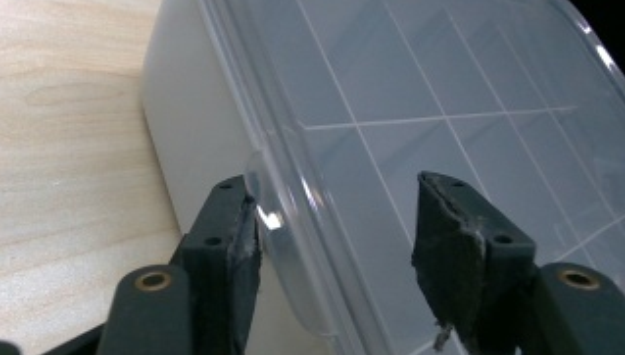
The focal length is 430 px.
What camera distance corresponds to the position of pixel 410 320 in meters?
0.128

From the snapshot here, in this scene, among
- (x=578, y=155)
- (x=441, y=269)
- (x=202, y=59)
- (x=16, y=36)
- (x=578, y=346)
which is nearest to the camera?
(x=578, y=346)

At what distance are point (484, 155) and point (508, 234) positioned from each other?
0.433 ft

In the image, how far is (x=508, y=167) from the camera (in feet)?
0.659

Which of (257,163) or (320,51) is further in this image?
(320,51)

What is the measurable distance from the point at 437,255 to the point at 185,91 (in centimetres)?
8.9

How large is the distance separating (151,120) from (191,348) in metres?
0.128

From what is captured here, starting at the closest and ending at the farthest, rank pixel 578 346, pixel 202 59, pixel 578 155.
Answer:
1. pixel 578 346
2. pixel 202 59
3. pixel 578 155

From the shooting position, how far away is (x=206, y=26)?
0.319ft

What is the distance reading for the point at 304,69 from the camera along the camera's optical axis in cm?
16.6

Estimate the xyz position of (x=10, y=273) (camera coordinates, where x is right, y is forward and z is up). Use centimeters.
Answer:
(-9.4, 12.9, -3.0)

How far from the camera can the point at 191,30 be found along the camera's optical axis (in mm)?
116

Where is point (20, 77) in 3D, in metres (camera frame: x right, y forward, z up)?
(-0.110, 0.157, 0.038)

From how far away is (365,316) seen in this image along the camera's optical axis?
0.268ft

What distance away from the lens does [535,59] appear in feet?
0.852

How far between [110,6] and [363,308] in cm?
18.4

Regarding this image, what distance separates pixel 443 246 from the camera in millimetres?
83

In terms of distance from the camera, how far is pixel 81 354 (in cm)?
6.0

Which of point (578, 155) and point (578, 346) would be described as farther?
point (578, 155)

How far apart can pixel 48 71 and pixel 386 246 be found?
0.146 meters

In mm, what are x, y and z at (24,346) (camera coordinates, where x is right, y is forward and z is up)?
(-86, 124, -50)

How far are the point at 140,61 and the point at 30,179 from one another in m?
0.073

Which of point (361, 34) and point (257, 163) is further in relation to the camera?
point (361, 34)
